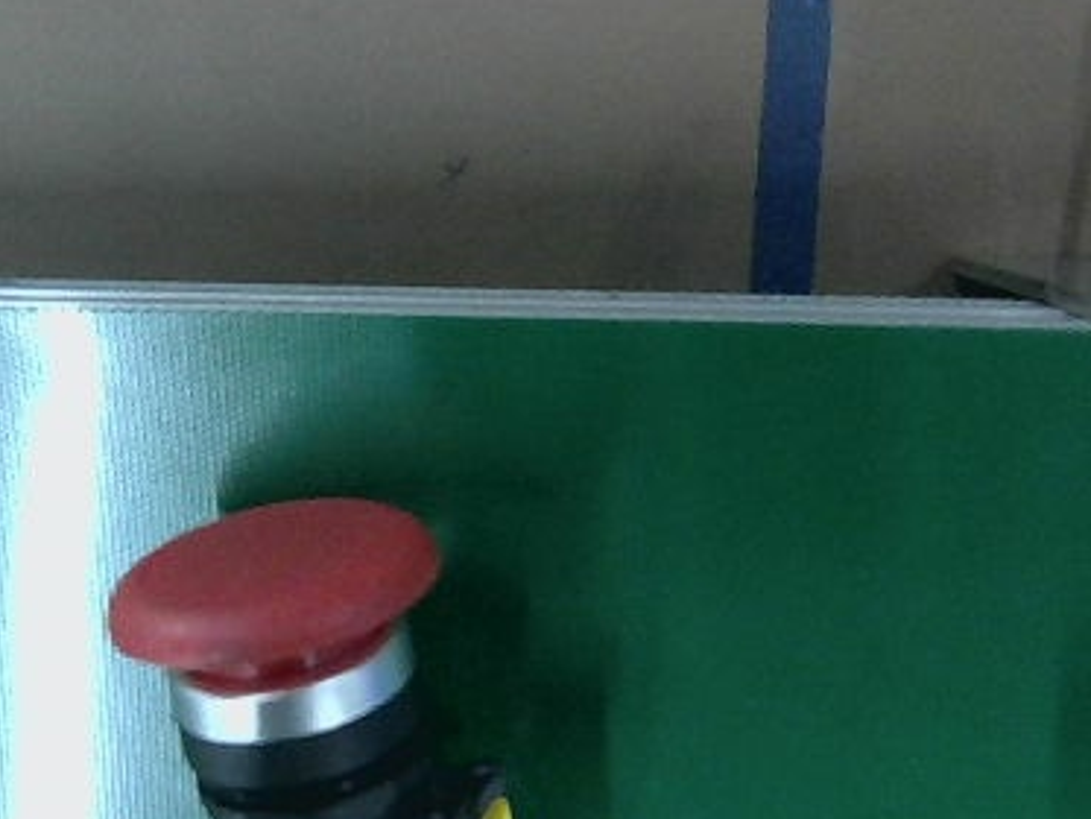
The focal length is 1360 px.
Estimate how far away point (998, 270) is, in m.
0.221
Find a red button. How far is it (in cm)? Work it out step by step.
Position in the image: (273, 595)
Edge pixels: (113, 628), (440, 562)
Size in the image = √((440 − 113)² + (628 − 562)²) = 334 px
Real size ≈ 3.8 cm
Distance = focal length × real size ÷ size in the image = 1360 × 3.8 ÷ 334 = 15.5 cm
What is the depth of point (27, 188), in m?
0.244
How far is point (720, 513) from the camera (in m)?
0.170
